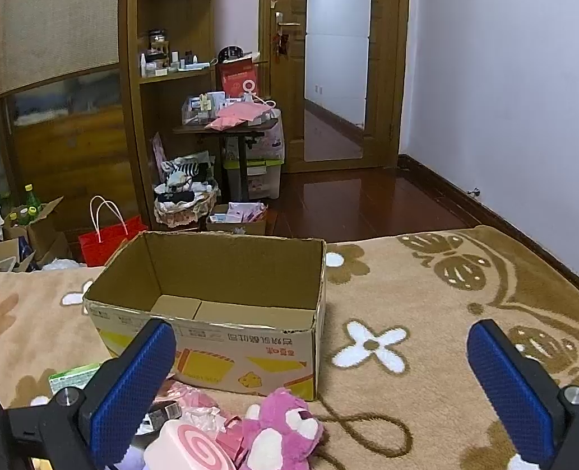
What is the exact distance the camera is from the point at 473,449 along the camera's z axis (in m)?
0.25

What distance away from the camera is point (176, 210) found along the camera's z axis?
1312mm

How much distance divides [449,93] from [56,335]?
6.431ft

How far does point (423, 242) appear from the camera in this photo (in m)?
0.57

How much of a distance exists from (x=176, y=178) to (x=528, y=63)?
5.118 ft

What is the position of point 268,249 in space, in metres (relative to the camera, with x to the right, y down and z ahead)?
(-0.024, 0.016, 0.406)

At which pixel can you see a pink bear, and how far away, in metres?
[279, 450], 0.245 metres

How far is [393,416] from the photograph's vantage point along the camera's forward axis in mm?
296

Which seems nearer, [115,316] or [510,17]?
[115,316]

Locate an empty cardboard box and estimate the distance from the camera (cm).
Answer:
[212,327], 28.5 cm

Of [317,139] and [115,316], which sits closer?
[115,316]

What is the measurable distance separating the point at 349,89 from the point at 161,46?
3.878 ft

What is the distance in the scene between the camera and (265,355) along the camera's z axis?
295mm

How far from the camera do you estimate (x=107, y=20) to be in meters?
1.02

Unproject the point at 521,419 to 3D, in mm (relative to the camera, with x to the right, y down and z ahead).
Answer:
(56, 47, 62)

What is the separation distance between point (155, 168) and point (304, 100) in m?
0.97

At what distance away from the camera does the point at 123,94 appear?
46.69 inches

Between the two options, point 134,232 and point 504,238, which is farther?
point 134,232

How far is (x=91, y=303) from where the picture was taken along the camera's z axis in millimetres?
305
